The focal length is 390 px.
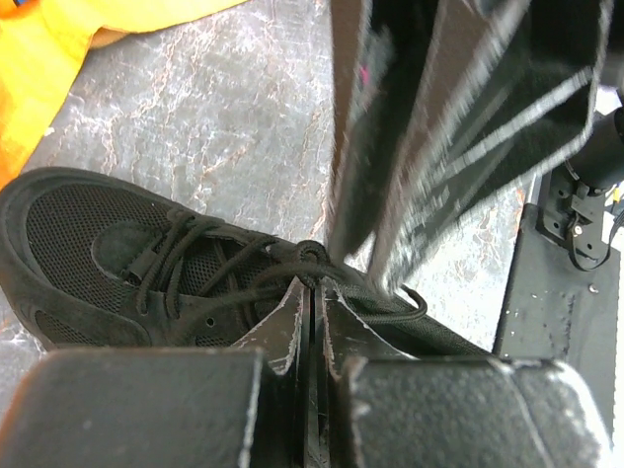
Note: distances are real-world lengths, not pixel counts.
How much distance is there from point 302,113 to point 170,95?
0.103 metres

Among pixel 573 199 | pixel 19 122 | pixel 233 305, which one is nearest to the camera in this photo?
pixel 233 305

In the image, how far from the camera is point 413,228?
0.104 m

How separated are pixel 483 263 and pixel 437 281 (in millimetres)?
52

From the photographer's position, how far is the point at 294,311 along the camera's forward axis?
105mm

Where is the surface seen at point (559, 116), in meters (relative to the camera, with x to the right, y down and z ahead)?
(0.074, -0.035, 0.114)

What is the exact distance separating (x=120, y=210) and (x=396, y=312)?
0.451ft

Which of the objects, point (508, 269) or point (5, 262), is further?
point (508, 269)

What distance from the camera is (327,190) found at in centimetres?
30.3

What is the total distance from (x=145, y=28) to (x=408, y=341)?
0.287m

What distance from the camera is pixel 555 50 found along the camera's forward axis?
0.100m

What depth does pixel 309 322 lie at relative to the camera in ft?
0.333

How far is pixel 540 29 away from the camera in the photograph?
0.324 ft

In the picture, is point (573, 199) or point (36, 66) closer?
point (36, 66)

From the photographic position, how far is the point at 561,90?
10.0 centimetres

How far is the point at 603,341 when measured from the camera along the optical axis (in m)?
0.330

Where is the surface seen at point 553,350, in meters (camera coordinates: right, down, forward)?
(0.199, 0.096, 0.313)
